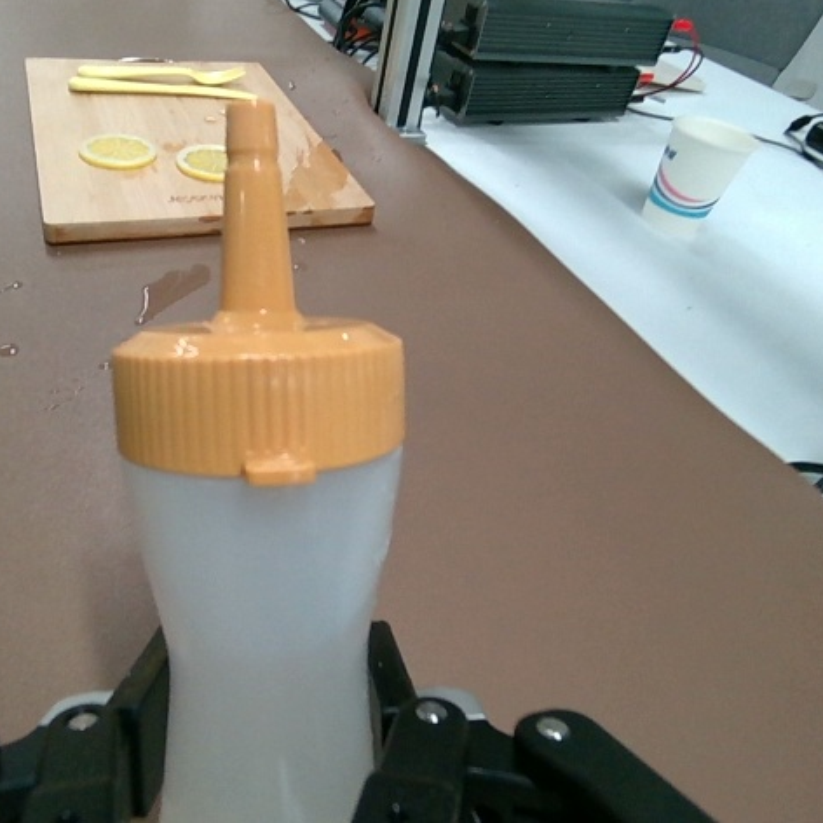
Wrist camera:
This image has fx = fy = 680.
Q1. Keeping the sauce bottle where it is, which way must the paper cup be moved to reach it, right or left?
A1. Left.

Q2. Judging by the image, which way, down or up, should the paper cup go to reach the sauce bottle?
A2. Down.

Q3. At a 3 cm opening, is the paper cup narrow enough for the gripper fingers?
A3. No.

